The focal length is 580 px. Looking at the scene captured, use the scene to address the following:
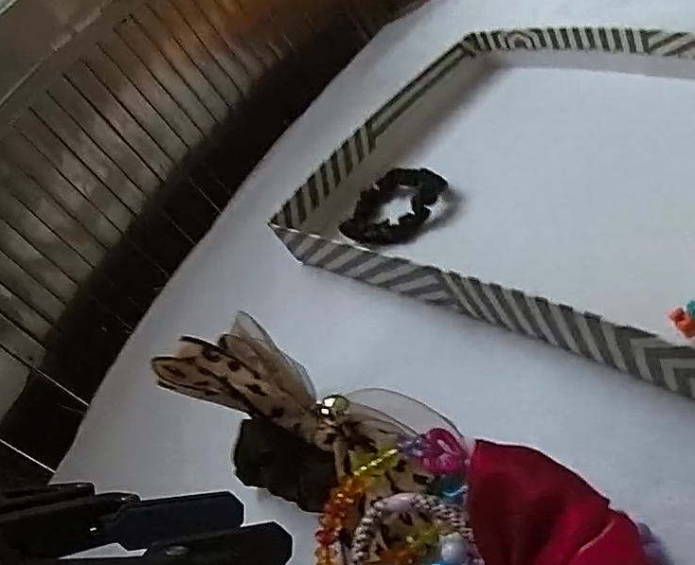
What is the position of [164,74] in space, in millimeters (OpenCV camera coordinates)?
(-195, -224, 561)

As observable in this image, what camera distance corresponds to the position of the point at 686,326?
0.19 m

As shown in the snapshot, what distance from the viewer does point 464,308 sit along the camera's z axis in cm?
26.5

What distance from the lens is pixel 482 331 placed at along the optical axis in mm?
260

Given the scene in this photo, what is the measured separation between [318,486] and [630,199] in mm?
204

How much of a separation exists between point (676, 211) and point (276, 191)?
1.025ft

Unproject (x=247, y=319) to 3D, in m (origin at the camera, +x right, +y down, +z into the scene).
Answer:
(-0.044, 0.015, 0.257)

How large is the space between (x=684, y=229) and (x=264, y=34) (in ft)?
1.76

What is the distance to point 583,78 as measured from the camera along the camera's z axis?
0.37 metres

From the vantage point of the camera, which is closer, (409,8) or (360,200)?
(360,200)

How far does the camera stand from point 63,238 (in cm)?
51.3

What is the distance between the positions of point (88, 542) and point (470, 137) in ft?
1.06

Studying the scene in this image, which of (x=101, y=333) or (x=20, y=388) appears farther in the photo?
(x=101, y=333)

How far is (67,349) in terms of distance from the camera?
52.2 cm

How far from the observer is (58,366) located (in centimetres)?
51.5

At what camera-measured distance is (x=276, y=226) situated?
35.5cm

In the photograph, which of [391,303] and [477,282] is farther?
[391,303]

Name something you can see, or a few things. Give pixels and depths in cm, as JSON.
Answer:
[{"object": "red bow", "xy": [499, 508], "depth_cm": 16.4}, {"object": "striped tray", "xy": [576, 344], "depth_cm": 21.7}]
